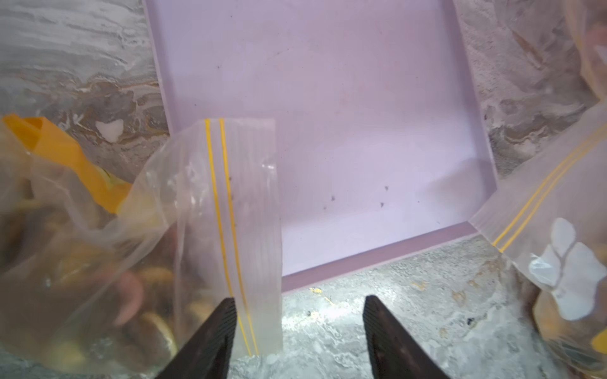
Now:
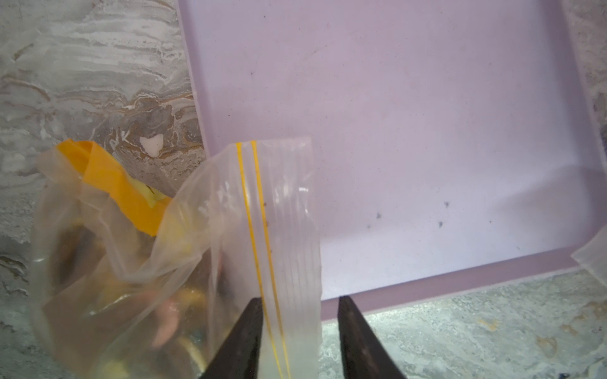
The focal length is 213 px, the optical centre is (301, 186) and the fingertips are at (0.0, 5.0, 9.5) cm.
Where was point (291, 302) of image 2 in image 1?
[254, 276]
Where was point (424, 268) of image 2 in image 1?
[370, 242]
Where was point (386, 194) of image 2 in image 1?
[338, 180]
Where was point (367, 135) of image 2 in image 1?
[322, 128]
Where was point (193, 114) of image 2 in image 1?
[157, 101]
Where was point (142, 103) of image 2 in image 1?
[99, 86]
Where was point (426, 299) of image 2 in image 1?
[371, 266]
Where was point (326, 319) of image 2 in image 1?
[286, 290]
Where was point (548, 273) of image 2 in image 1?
[457, 239]
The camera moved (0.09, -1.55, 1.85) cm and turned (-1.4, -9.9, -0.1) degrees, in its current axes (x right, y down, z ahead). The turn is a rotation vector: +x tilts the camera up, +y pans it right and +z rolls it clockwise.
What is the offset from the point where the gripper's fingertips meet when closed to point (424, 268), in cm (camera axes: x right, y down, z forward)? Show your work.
In image 1: (370, 242)
Lens distortion: small
Corrected for the turn = (370, 242) rotated by (1.4, 9.9, 0.1) degrees = (413, 241)
Shift in y = 241 - 268 = -27 px
Pixels from centre = 241 - 186 = 55 px
Depth = (focal length * move down - pixels from centre * move ahead) / shift = (213 * (-1.55) - 55 * 1.85) / (-27) = (-330.15 - 101.75) / (-27) = -431.9 / (-27) = 16.0 cm
Right of the camera: about 9.3 cm
Down from the camera: about 5.8 cm
From the fingertips = (right, down, depth) - fingertips = (9.3, 5.8, 16.0) - (0.0, 5.0, 9.5) = (9.3, 0.8, 6.5) cm
Between the fingers? no
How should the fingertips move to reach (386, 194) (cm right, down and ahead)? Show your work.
In image 1: (338, 180)
Lens distortion: small
Corrected for the turn = (338, 180) rotated by (1.4, 9.9, 0.1) degrees = (378, 174)
Shift in y = 174 - 194 = -20 px
Pixels from centre = 174 - 186 = -12 px
Depth = (focal length * move down - pixels from centre * move ahead) / shift = (213 * (-1.55) - (-12) * 1.85) / (-20) = (-330.15 - (-22.2)) / (-20) = -307.95 / (-20) = 15.4 cm
Right of the camera = (x - centre x) * depth / focal length = (386 - 301) * 15.4 / 213 = 6.1 cm
Down from the camera = (y - centre y) * depth / focal length = (194 - 186) * 15.4 / 213 = 0.6 cm
From the fingertips = (right, down, depth) - fingertips = (6.1, 0.6, 15.4) - (0.0, 5.0, 9.5) = (6.1, -4.4, 5.9) cm
Between the fingers? no
